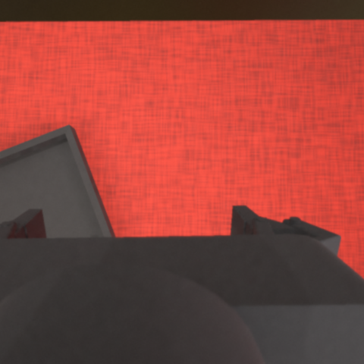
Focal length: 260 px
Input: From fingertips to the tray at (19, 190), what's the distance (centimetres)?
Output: 16.1 cm
